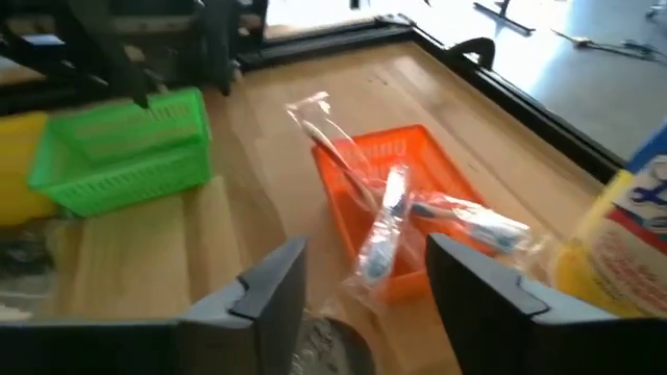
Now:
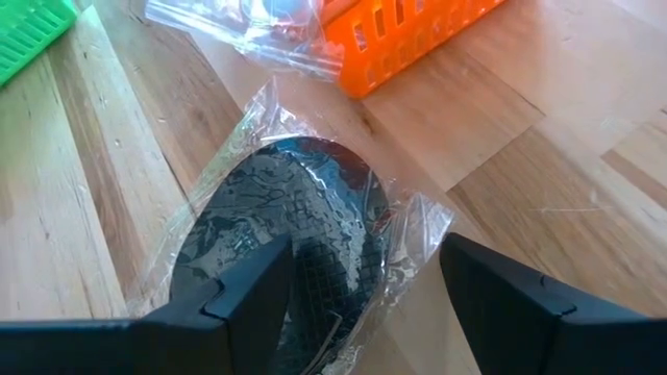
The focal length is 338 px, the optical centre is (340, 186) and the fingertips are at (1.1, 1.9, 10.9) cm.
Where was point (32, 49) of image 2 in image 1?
[173, 189]
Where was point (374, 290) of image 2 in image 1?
out of view
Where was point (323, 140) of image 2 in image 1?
[346, 323]
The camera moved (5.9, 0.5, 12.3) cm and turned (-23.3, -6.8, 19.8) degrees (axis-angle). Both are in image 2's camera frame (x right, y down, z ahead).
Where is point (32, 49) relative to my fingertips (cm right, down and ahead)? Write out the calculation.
Match in image 1: (173, 189)
Lens distortion: small
Corrected for the turn = (173, 189) rotated by (23.3, 6.8, -19.8) degrees = (201, 103)
Parallax in x = 201 - 32 = 169 px
Pixels from centre = 201 - 340 = -139 px
Depth = (focal length * move right - pixels from centre * move ahead) / parallax = (338 * 5.9 - (-139) * 12.3) / 169 = (1994.2 - (-1709.7)) / 169 = 3703.9 / 169 = 21.9 cm
Right of the camera: about -20.2 cm
Down from the camera: about -9.0 cm
Offset = (right, down, depth) - fingertips = (-20.2, -9.0, 21.9) - (1.1, 1.9, 10.9) = (-21.3, -10.9, 11.0) cm
Between the fingers? no
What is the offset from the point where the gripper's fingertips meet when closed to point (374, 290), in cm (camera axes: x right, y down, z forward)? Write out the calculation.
Match in image 1: out of view, so can't triangulate
Depth by eye: about 10.2 cm
Right of the camera = (x - centre x) * depth / focal length = (374 - 340) * 10.2 / 338 = 1.0 cm
Down from the camera = (y - centre y) * depth / focal length = (290 - 186) * 10.2 / 338 = 3.1 cm
Offset = (right, down, depth) - fingertips = (1.0, 3.1, 10.2) - (1.1, 1.9, 10.9) = (-0.1, 1.2, -0.7) cm
Between the fingers? yes
